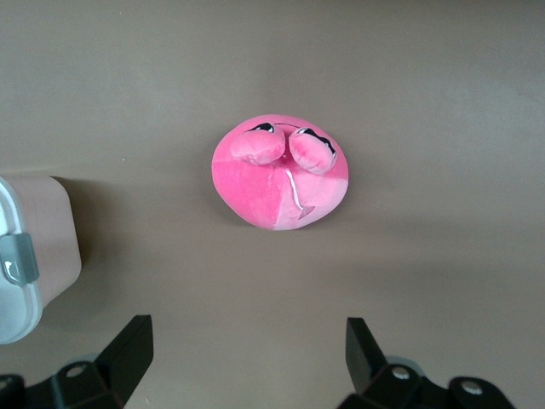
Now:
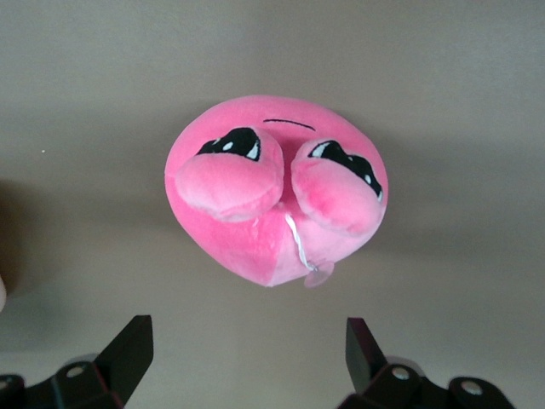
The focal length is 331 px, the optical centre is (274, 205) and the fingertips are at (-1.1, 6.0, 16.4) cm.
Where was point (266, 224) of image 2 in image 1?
[276, 176]
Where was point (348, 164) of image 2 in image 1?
[317, 136]
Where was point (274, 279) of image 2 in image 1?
[280, 214]
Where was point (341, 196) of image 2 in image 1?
[313, 147]
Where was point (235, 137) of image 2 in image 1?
[261, 125]
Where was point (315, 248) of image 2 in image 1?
[303, 196]
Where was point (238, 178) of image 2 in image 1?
[265, 138]
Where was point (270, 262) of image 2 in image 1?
[278, 199]
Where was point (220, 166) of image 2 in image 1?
[256, 134]
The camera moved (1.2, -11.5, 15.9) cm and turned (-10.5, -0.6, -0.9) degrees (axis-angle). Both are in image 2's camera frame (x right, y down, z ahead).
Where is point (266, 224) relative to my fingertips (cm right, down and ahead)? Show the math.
In image 1: (276, 176)
Lens distortion: small
Corrected for the turn = (276, 176) rotated by (10.5, 0.6, 0.9) degrees = (281, 113)
Shift in y = 113 − 224 = -111 px
Pixels from centre = 113 − 205 = -92 px
Depth = (focal length × move down − pixels from centre × move ahead) / shift = (331 × (-11.5) − (-92) × 15.9) / (-111) = (-3806.5 − (-1462.8)) / (-111) = -2343.7 / (-111) = 21.1 cm
Right of the camera = (x − centre x) × depth / focal length = (266 − 274) × 21.1 / 331 = -0.5 cm
Down from the camera = (y − centre y) × depth / focal length = (224 − 205) × 21.1 / 331 = 1.2 cm
Offset = (right, down, depth) − fingertips = (-0.5, 1.2, 21.1) − (-1.1, 6.0, 16.4) = (0.6, -4.8, 4.7) cm
Would the fingertips close on that exact spot? no
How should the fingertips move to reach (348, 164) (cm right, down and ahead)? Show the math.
In image 1: (317, 136)
Lens distortion: small
Corrected for the turn = (317, 136) rotated by (10.5, 0.6, 0.9) degrees = (325, 70)
Shift in y = 70 − 164 = -94 px
Pixels from centre = 70 − 205 = -135 px
Depth = (focal length × move down − pixels from centre × move ahead) / shift = (331 × (-11.5) − (-135) × 15.9) / (-94) = (-3806.5 − (-2146.5)) / (-94) = -1660 / (-94) = 17.7 cm
Right of the camera = (x − centre x) × depth / focal length = (348 − 274) × 17.7 / 331 = 4.0 cm
Down from the camera = (y − centre y) × depth / focal length = (164 − 205) × 17.7 / 331 = -2.2 cm
Offset = (right, down, depth) − fingertips = (4.0, -2.2, 17.7) − (-1.1, 6.0, 16.4) = (5.1, -8.2, 1.3) cm
Would the fingertips close on that exact spot? no
